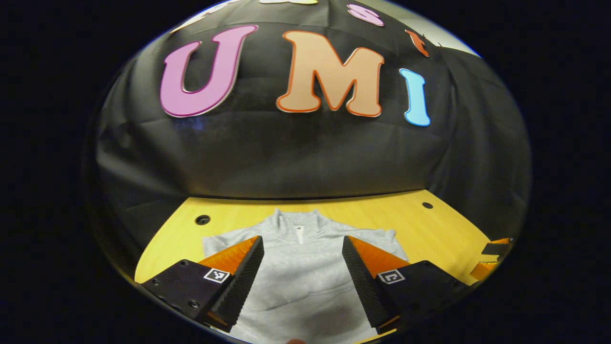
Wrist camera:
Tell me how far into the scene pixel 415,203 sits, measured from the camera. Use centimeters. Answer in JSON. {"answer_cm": 51.8}
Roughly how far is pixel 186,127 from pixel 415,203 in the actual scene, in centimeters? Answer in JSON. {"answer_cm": 87.8}
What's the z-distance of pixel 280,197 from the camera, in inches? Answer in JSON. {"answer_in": 19.8}
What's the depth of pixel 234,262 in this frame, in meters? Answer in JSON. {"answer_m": 0.083}
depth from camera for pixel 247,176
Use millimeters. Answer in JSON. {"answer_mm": 434}
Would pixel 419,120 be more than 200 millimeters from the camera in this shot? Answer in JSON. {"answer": true}
